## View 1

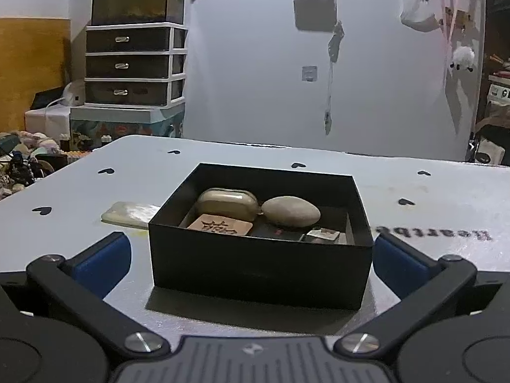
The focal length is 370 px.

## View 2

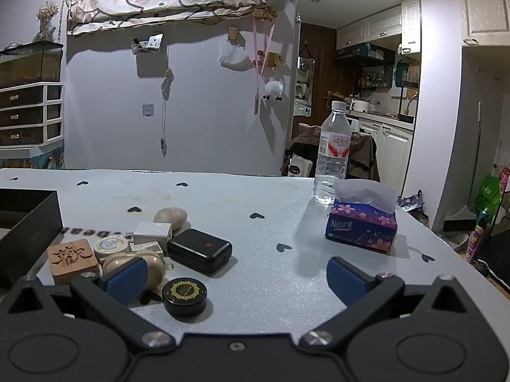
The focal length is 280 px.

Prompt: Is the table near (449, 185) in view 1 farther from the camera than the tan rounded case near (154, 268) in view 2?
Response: yes

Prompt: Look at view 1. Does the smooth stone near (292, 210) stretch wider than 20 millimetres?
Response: yes

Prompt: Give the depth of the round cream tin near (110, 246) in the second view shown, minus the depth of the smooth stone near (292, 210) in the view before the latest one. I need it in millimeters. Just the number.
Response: -54

